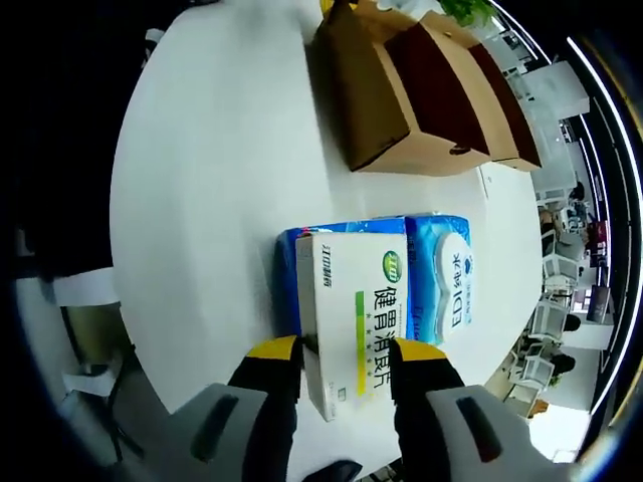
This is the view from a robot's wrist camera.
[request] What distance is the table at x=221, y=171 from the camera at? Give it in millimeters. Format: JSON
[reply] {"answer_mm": 163}
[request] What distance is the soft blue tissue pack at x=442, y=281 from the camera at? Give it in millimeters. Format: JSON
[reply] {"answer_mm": 174}
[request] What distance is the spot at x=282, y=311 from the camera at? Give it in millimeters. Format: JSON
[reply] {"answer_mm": 181}
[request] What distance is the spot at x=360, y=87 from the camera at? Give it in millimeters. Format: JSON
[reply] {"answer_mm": 170}
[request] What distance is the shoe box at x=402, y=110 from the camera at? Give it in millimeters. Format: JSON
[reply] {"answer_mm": 133}
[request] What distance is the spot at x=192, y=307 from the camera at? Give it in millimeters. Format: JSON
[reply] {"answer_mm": 148}
